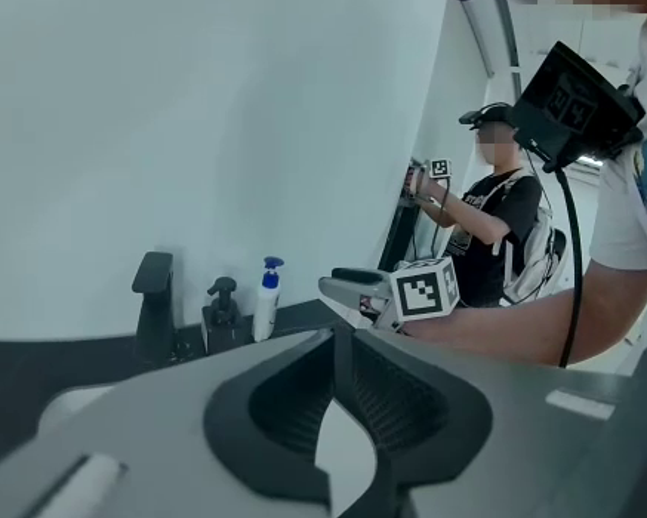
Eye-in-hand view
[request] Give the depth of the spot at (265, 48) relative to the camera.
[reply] 27.7 cm
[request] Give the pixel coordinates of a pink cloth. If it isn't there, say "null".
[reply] null
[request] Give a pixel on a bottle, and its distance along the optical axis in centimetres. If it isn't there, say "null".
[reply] (267, 301), 42.0 cm
